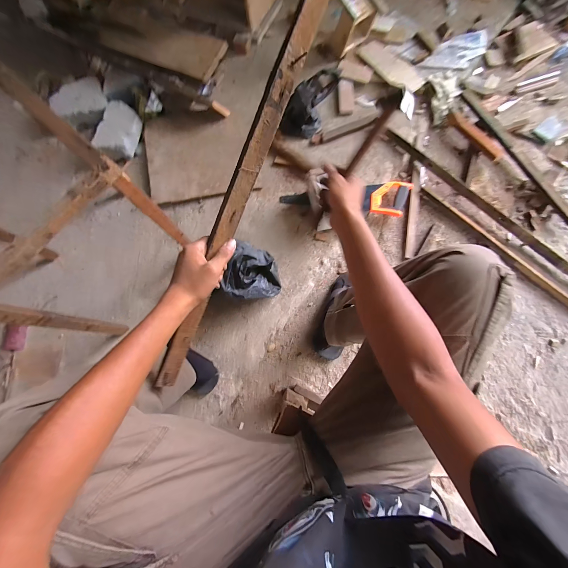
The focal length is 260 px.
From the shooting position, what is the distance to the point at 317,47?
1.02 m

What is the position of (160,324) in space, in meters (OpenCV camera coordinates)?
(-0.156, 0.051, 0.323)

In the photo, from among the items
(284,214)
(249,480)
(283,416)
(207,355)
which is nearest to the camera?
(249,480)

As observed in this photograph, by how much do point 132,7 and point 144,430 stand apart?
1.62 meters

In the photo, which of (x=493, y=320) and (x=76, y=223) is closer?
(x=493, y=320)

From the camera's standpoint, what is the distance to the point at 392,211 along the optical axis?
0.83m

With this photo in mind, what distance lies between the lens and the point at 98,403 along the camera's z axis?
256mm

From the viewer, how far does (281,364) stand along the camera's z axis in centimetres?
77.4

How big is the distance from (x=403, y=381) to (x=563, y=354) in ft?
2.67

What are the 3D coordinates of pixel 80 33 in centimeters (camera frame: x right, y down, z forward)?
(-79.8, -98.3, 100.5)

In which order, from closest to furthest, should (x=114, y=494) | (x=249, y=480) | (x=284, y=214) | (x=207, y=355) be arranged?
(x=114, y=494) < (x=249, y=480) < (x=207, y=355) < (x=284, y=214)

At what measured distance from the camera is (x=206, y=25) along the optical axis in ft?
3.50

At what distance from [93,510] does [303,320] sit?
0.60 meters

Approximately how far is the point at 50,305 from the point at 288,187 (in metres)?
0.86

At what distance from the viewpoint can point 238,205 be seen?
1.257 feet

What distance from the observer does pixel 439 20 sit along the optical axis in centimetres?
99.8

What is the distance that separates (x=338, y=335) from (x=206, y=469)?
15.10 inches

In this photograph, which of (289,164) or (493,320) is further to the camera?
(289,164)

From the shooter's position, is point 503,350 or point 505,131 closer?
point 503,350

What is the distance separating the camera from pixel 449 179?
86.2 cm

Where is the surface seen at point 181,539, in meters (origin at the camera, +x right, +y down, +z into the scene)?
(-0.124, 0.309, 0.310)

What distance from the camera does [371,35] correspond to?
3.287 ft

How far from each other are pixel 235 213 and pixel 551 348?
3.262 feet
